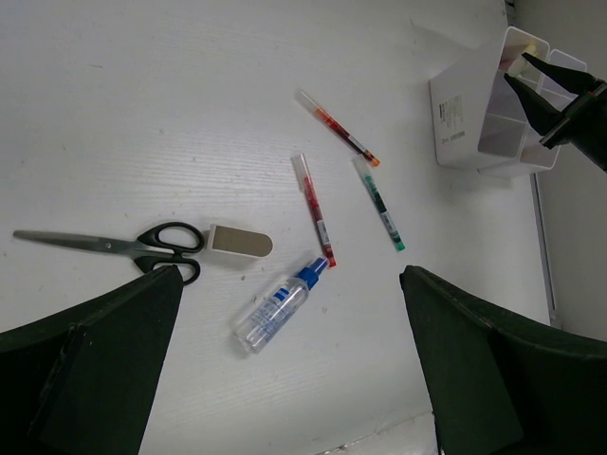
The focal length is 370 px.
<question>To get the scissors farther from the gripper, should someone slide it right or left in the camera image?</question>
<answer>Left</answer>
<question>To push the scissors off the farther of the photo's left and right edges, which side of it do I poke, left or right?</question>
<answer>Left</answer>
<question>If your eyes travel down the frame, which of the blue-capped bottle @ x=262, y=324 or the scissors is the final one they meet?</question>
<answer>The blue-capped bottle</answer>
